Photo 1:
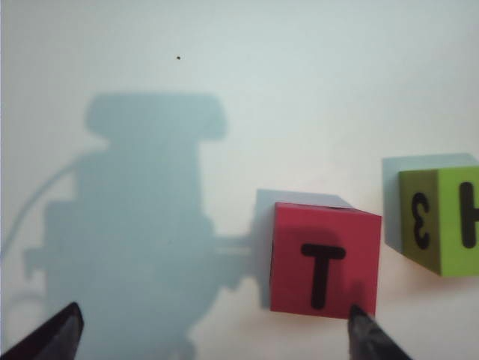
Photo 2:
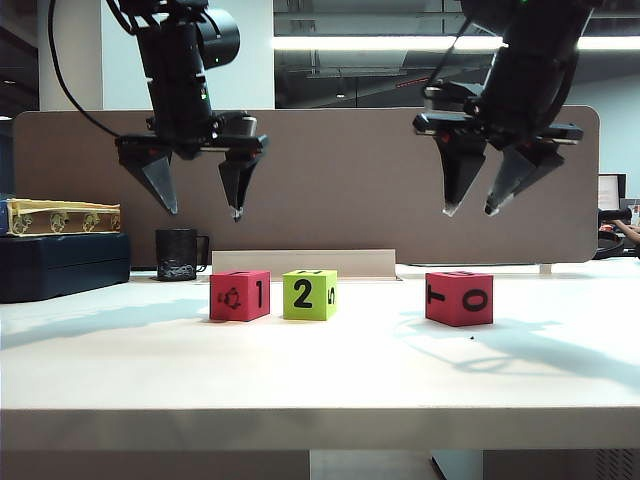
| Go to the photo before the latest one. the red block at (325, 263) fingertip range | 0.080m |
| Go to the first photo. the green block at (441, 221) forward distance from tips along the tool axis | 0.066m |
